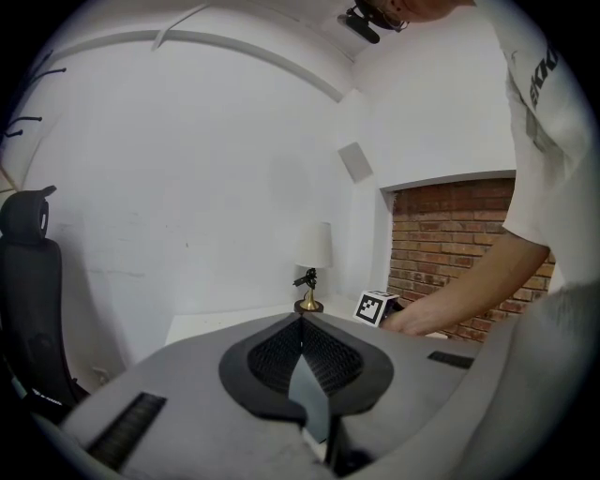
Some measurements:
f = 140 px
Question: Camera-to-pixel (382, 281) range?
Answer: roughly 82.9 cm

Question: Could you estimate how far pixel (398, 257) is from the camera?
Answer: roughly 80.4 cm

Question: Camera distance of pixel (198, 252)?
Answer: roughly 44.1 cm

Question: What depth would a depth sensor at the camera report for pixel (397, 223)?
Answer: roughly 83.8 cm

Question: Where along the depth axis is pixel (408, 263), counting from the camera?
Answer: roughly 74.8 cm

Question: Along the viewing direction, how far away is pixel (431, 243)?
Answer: roughly 64.3 cm

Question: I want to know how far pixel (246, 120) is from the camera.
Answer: roughly 50.4 cm

